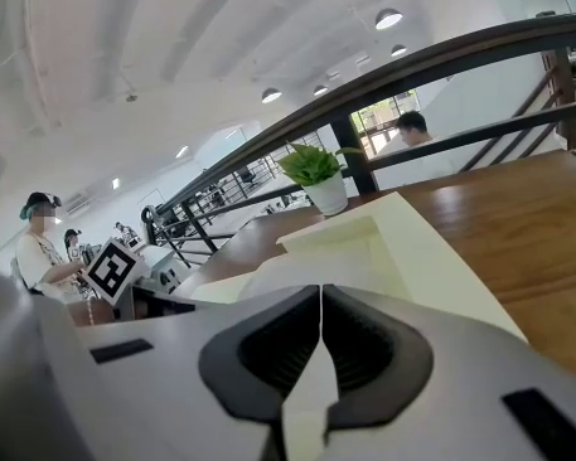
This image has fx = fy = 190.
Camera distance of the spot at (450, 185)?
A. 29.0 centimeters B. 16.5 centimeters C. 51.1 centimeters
A. 29.0 centimeters
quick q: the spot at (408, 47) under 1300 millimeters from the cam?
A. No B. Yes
A. No
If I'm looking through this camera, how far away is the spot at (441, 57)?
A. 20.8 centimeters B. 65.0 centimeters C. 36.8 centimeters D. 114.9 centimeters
A. 20.8 centimeters
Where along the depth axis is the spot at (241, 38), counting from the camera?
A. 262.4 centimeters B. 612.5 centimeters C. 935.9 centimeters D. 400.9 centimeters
A. 262.4 centimeters
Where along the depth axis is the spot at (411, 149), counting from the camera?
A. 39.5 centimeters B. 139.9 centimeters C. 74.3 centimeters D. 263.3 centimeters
A. 39.5 centimeters
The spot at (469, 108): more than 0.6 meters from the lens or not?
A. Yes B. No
A. Yes
